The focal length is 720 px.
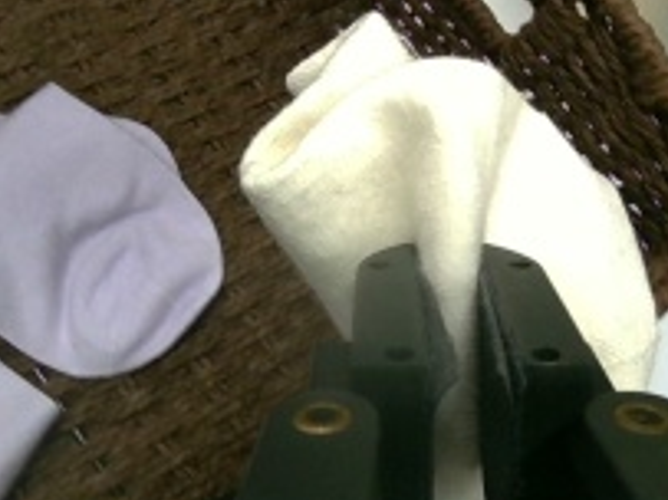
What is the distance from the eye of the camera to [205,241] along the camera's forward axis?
10.46 inches

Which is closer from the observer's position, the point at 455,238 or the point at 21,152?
the point at 455,238

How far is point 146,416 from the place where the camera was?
25.2 cm

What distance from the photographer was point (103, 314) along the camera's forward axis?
0.251 metres

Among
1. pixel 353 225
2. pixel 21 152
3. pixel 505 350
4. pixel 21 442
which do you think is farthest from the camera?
pixel 21 152

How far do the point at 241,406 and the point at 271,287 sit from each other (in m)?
0.045

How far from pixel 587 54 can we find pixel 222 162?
0.464 ft

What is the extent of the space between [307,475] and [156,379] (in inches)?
8.03

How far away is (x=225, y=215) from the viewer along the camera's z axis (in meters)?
0.277

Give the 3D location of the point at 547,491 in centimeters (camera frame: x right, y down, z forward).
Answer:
(2.3, 2.6, 7.6)

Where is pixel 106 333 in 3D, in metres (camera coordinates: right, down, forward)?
(-0.077, 0.029, 0.249)

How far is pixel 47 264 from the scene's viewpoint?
24.9cm

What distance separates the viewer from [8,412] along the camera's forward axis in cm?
23.3

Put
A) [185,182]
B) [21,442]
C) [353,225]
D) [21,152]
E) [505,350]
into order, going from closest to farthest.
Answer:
[505,350] → [353,225] → [21,442] → [21,152] → [185,182]

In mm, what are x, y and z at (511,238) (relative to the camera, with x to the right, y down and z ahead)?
(29, -2, 114)

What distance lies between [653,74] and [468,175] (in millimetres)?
127

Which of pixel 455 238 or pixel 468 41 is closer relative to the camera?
pixel 455 238

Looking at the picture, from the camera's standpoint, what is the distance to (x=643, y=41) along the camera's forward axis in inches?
7.68

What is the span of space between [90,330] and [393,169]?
17.4 centimetres

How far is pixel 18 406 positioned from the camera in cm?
23.5

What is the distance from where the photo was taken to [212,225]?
26.9 cm

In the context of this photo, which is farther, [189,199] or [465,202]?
[189,199]

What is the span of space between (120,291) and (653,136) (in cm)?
18.2
